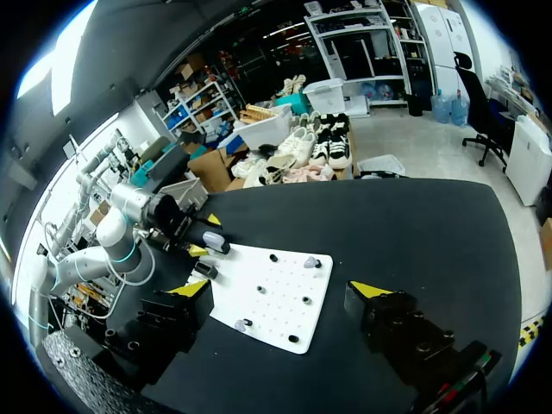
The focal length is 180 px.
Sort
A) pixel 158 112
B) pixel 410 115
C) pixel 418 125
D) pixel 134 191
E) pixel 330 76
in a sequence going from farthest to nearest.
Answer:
pixel 158 112 → pixel 330 76 → pixel 410 115 → pixel 418 125 → pixel 134 191

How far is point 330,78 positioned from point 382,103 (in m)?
0.969

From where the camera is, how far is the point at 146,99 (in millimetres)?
3333

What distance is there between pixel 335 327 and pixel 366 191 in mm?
264

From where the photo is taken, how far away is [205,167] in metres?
1.649

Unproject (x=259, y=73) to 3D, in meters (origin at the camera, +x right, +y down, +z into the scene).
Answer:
(-0.418, -2.907, 2.850)

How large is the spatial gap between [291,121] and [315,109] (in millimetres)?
240

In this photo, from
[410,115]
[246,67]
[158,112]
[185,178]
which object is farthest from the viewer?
[158,112]

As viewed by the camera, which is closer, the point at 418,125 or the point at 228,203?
the point at 228,203

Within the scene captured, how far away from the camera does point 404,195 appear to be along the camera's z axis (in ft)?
0.974

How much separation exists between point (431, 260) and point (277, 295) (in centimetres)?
25.2

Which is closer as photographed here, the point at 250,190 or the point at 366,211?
the point at 366,211

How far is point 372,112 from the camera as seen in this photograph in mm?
2257

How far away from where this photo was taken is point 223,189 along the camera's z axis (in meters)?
1.732

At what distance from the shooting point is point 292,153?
2.997ft

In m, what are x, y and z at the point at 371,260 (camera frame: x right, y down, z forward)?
(0.141, 0.069, 0.250)

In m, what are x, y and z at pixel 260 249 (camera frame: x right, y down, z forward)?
(-0.036, 0.064, 0.344)

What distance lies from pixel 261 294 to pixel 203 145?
13.019 feet

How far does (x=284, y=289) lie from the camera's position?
270 millimetres

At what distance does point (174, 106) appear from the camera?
11.262 feet

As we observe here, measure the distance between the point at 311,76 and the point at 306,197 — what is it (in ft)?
11.134

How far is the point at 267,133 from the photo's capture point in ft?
3.825

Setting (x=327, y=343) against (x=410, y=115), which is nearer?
(x=327, y=343)
